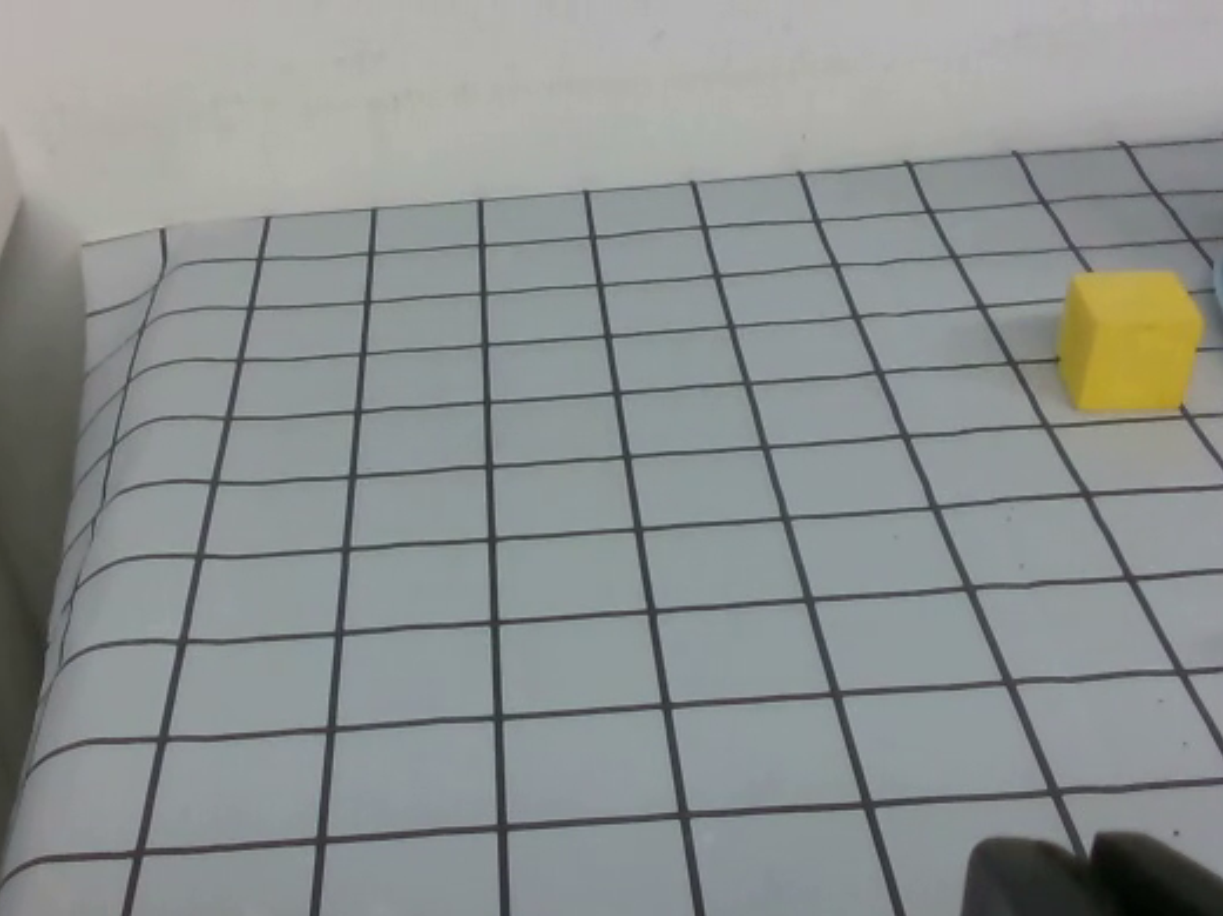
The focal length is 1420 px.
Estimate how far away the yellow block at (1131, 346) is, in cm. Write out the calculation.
Actual span ≈ 4.7 cm
Edges: (1131, 273), (1131, 407)
Apparent span = 407 - 273 = 134 px
Depth = focal length × actual span / apparent span = 1420 × 4.7 / 134 = 49.8 cm
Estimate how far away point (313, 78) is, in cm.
60.9
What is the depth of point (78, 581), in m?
0.465
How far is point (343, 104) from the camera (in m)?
0.618
